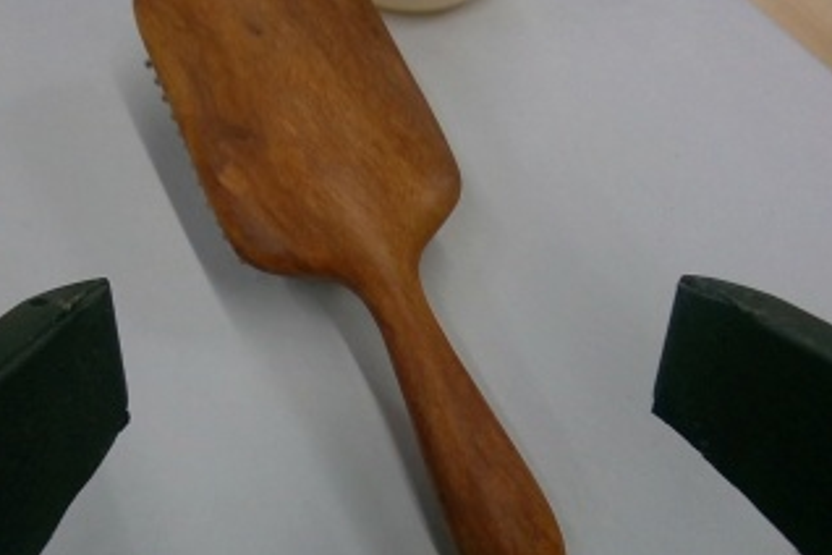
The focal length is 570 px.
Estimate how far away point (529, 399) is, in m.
0.19
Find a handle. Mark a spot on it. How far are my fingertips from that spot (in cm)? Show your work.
Where the fingertips would meet: pixel (394, 344), depth ≈ 11.2 cm
Handle: pixel (503, 524), depth ≈ 15.7 cm
Forward = object depth - fingertip depth = 15.7 - 11.2 = 4.5 cm
Right of the fingertips ≈ 3.4 cm
Down from the fingertips ≈ 5.3 cm
Straight-line distance = √(forward² + right² + down²) = √(4.5² + 3.4² + 5.3²) = 7.7 cm
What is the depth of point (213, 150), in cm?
17.7
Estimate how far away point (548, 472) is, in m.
0.18
